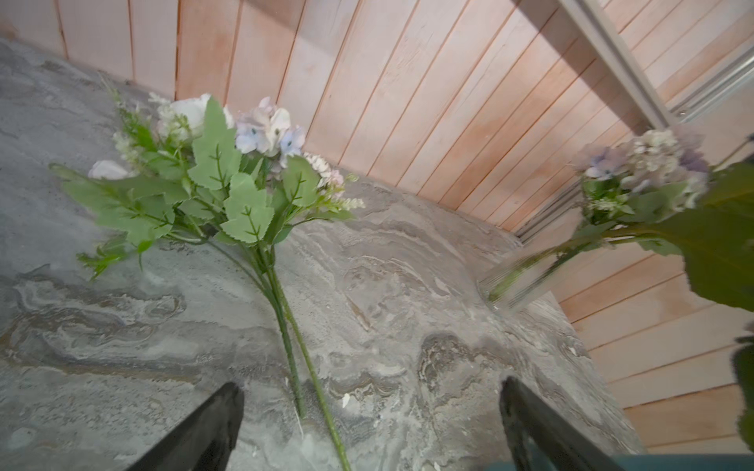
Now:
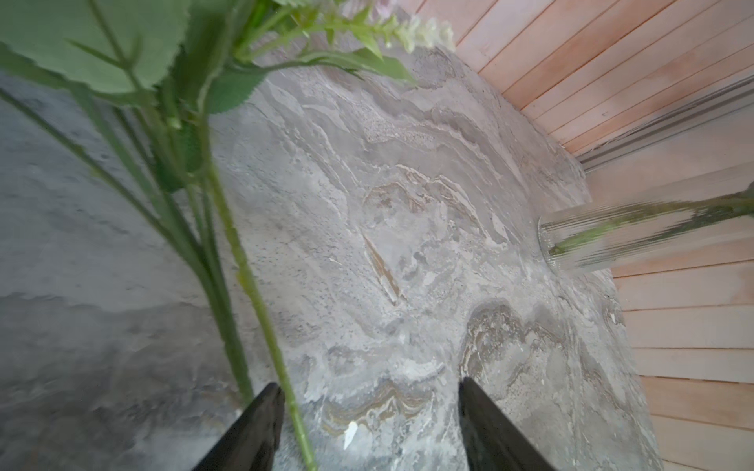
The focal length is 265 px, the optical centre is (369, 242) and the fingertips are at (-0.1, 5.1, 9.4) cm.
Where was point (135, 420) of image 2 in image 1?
[244, 374]
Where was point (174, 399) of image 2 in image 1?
[258, 368]
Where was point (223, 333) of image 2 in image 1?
[284, 340]
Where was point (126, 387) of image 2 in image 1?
[239, 360]
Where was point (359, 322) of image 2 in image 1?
[346, 340]
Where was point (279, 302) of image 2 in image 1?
[302, 328]
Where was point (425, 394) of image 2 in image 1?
[393, 385]
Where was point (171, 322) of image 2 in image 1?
[255, 334]
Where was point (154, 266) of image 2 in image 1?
[248, 311]
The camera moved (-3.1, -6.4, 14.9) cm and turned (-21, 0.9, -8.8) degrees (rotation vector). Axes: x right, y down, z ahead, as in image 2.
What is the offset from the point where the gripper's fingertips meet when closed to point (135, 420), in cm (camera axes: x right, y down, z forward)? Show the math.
In image 1: (244, 374)
Lens distortion: small
Corrected for the turn = (244, 374) rotated by (21, -0.9, 8.8) degrees = (240, 250)
Parallax in y = 250 - 420 = -170 px
Pixels from centre = 250 - 242 = 8 px
Depth = (focal length * move down - pixels from centre * move ahead) / parallax = (265 * (-6.4) - 8 * 14.9) / (-170) = (-1696 - 119.2) / (-170) = -1815.2 / (-170) = 10.7 cm
Right of the camera: about -9.5 cm
Down from the camera: about 6.7 cm
From the fingertips = (right, down, depth) - fingertips = (-9.5, 6.7, 10.7) - (-0.1, 5.1, 9.4) = (-9.4, 1.6, 1.3) cm
If I closed now, would that point be between the fingertips? no
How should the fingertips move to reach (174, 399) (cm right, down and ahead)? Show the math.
In image 1: (258, 368)
Lens distortion: small
Corrected for the turn = (258, 368) rotated by (21, -0.9, 8.8) degrees = (253, 247)
Parallax in y = 247 - 399 = -152 px
Pixels from centre = 247 - 242 = 5 px
Depth = (focal length * move down - pixels from centre * move ahead) / parallax = (265 * (-6.4) - 5 * 14.9) / (-152) = (-1696 - 74.5) / (-152) = -1770.5 / (-152) = 11.6 cm
Right of the camera: about -8.6 cm
Down from the camera: about 6.4 cm
From the fingertips = (right, down, depth) - fingertips = (-8.6, 6.4, 11.6) - (-0.1, 5.1, 9.4) = (-8.5, 1.3, 2.2) cm
If I closed now, would that point be between the fingertips? no
